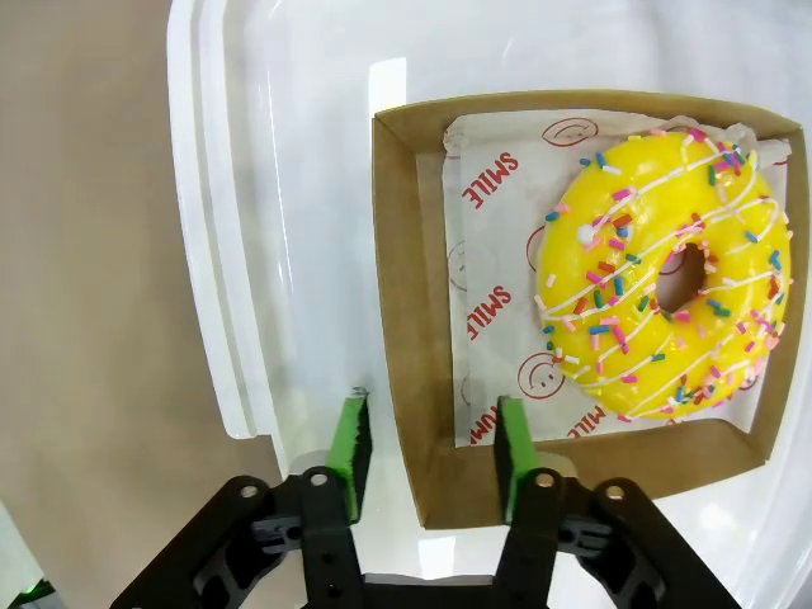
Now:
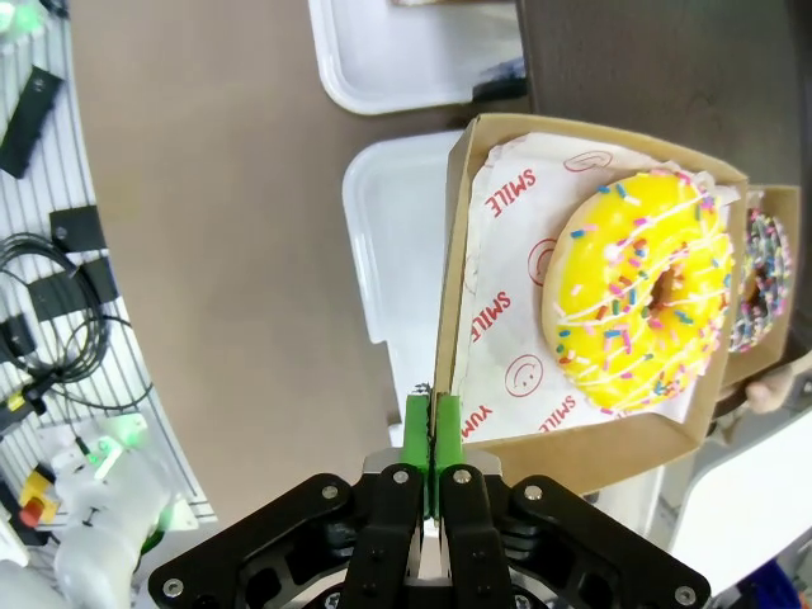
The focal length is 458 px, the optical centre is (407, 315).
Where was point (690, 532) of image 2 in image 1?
out of view
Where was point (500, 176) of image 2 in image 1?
moved
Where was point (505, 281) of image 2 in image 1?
moved
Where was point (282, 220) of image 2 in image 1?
[92, 119]
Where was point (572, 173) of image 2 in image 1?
moved
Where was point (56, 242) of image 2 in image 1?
out of view
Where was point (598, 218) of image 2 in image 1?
moved
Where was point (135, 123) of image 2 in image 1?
out of view
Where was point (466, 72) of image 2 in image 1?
out of view
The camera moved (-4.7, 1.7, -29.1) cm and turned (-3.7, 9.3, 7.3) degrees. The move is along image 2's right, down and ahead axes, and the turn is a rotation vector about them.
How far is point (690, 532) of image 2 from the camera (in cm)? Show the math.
In image 1: out of view, so can't triangulate
Estimated depth ~ 85.8 cm
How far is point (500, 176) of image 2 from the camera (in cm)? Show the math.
In image 1: it moved, so can't triangulate
Estimated depth ~ 13.8 cm
